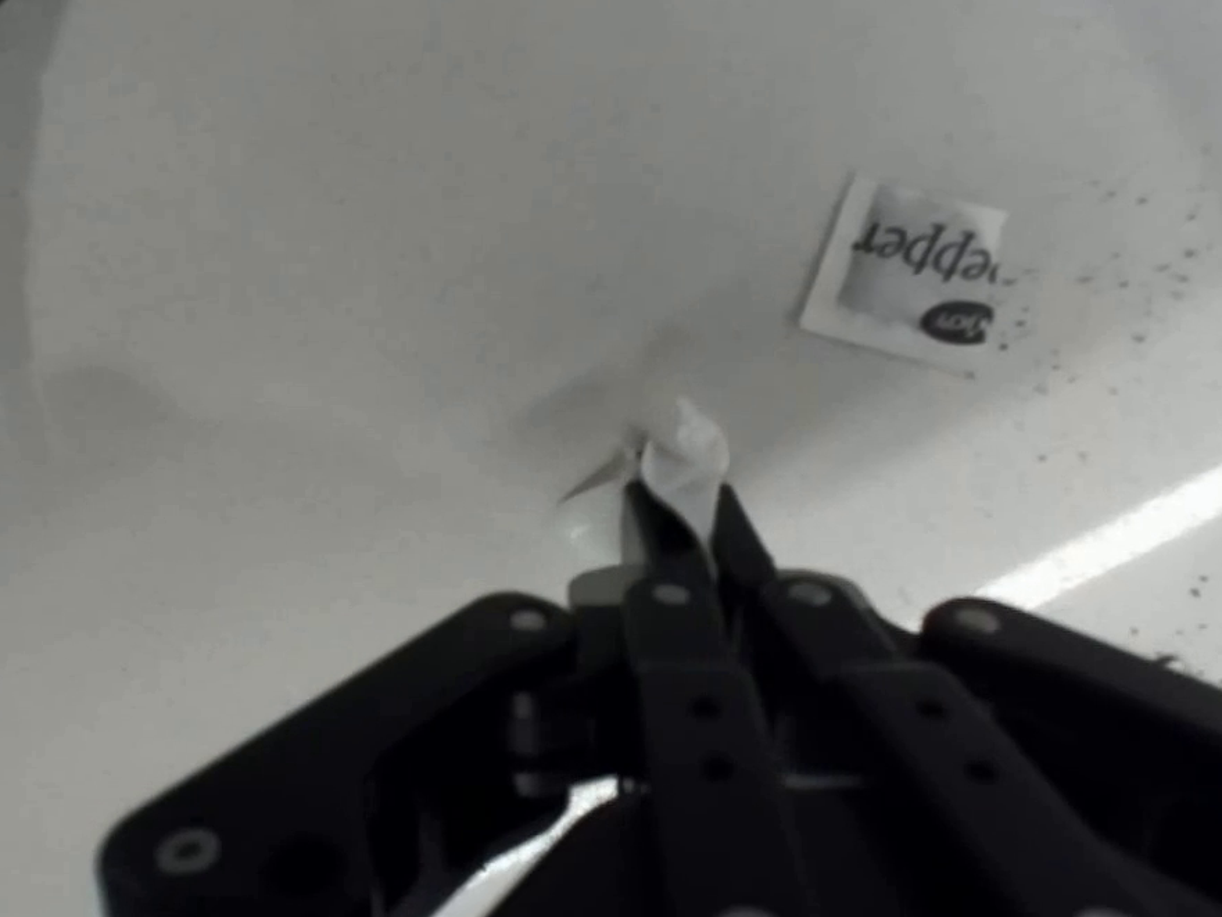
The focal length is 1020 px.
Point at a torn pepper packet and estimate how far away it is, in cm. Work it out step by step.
Location: (914, 273)
Edge pixels: (826, 249), (1014, 301)
Size in the image = √((1014 - 826)² + (301 - 249)²) = 195 px
Real size ≈ 3.0 cm
Distance = focal length × real size / size in the image = 1020 × 3.0 / 195 = 15.7 cm
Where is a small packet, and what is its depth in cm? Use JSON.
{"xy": [688, 461], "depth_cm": 17.4}
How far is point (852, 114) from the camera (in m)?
0.158
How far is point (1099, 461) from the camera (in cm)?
16.6
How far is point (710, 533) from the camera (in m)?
0.151
